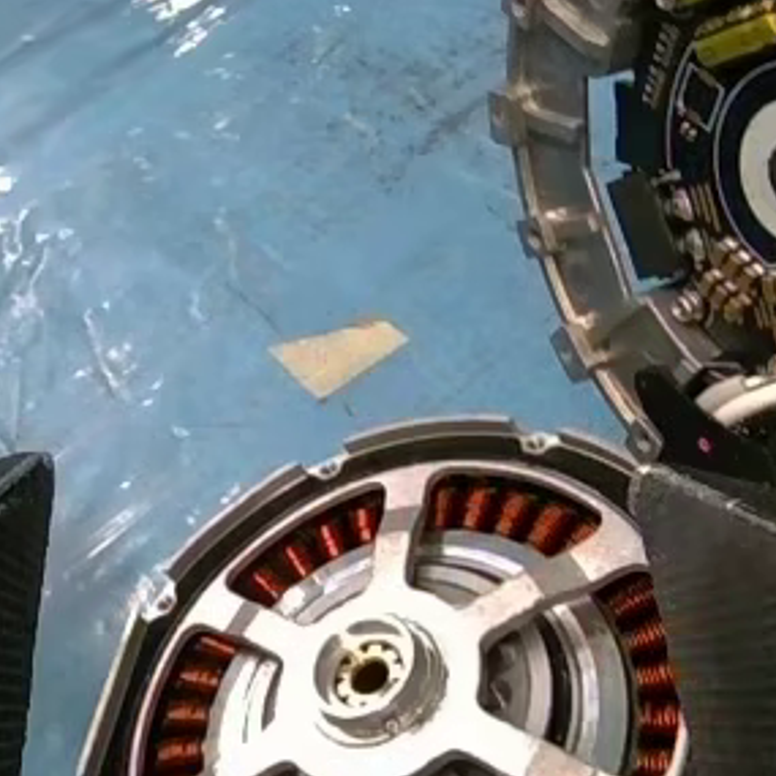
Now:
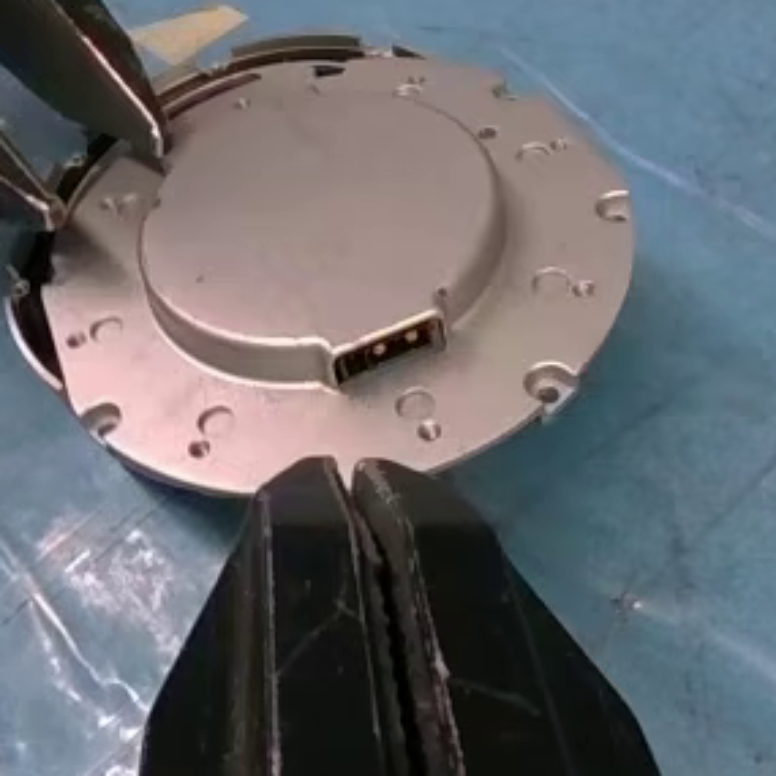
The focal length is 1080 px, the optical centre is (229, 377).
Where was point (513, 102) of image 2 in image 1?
hidden
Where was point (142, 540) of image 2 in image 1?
out of view
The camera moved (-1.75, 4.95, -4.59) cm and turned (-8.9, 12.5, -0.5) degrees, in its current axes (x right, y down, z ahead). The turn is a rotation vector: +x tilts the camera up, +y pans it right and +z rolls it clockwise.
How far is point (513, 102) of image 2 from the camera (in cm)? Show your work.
Match in image 1: hidden, so can't triangulate
Estimated depth ≈ 18.5 cm
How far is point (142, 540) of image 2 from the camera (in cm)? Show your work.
Match in image 1: out of view, so can't triangulate
Estimated depth ≈ 20.2 cm
